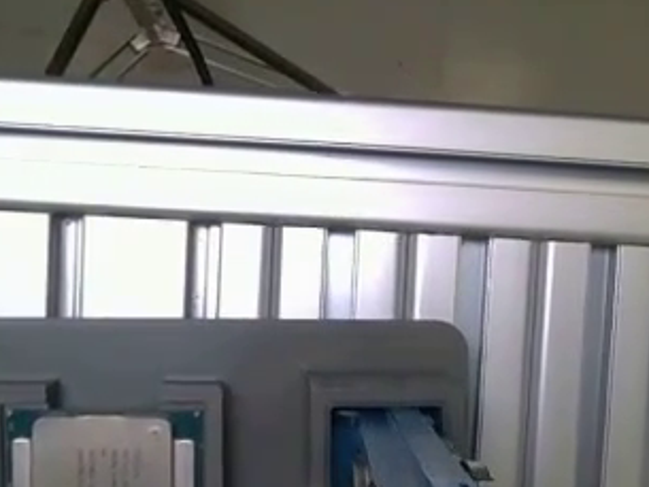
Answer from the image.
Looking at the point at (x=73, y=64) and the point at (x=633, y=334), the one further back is the point at (x=73, y=64).
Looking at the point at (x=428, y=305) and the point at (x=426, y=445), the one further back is the point at (x=428, y=305).
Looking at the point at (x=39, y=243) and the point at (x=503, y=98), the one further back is the point at (x=503, y=98).
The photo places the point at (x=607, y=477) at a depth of 0.250 meters.
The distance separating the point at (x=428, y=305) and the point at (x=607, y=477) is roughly 0.077 meters.
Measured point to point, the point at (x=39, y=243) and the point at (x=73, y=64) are 0.799 meters apart.
